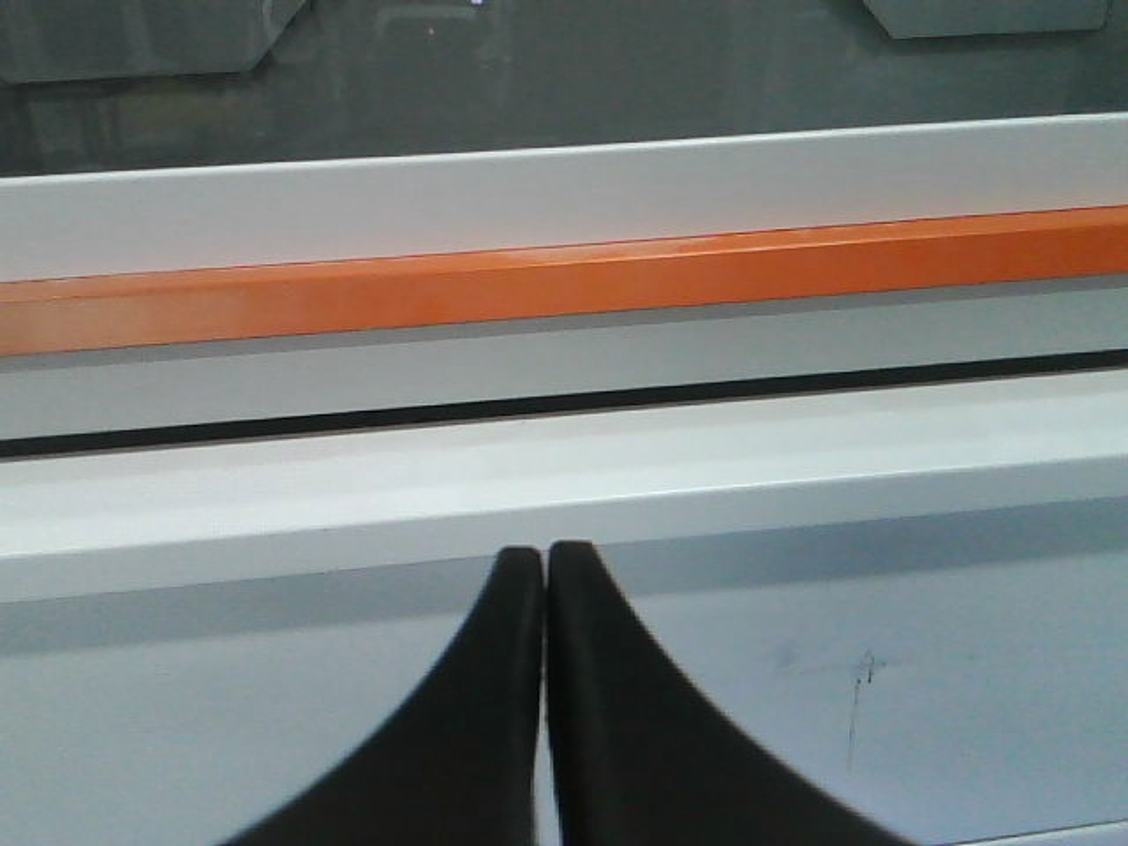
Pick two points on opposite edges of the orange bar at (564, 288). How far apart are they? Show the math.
Actual span ≈ 2.5 cm
Endpoints: (561, 247), (566, 314)
Span in the image = √((566 − 561)² + (314 − 247)²) = 67 px
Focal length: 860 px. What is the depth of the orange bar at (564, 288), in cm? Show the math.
Distance from the camera = focal length × actual span / span in the image = 860 × 2.5 / 67 = 32.1 cm
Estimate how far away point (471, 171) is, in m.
0.315
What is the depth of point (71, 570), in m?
0.297
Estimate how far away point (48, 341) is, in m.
0.308
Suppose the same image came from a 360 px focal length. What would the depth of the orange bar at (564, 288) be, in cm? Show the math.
Distance from the camera = focal length × actual span / span in the image = 360 × 2.5 / 67 = 13.4 cm
